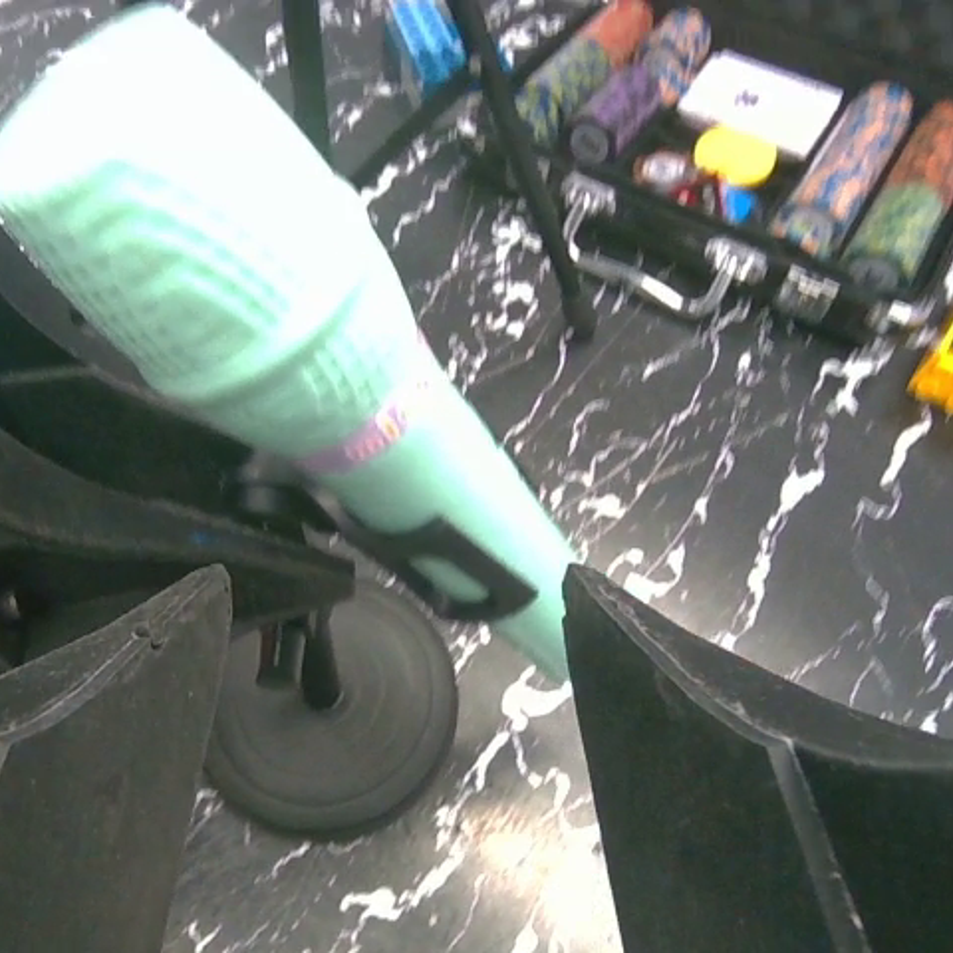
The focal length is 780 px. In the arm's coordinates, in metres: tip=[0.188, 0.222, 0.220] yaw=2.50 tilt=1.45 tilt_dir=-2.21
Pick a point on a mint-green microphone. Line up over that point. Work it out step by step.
Mint-green microphone: pixel (147, 173)
Spot straight below the gripper: (403, 807)
Error right in the image ≈ -0.029 m
Error up in the image ≈ 0.018 m
Image right, in the arm's axes = (cos(yaw), sin(yaw)) = (cos(2.50), sin(2.50)) = (-0.801, 0.598)
Image up, in the arm's axes = (-sin(yaw), cos(yaw)) = (-0.598, -0.801)
Move = error right × image right + error up × image up = -0.029 × (-0.801, 0.598) + 0.018 × (-0.598, -0.801) = (0.012, -0.032) m
Target = tip + move = (0.188, 0.222) + (0.012, -0.032) = (0.200, 0.190) m
Distance to move = √(0.012² + (-0.032)²) = 0.034 m
Lined up before the move (within 0.02 m)? 0.034 ≥ 0.02, so no
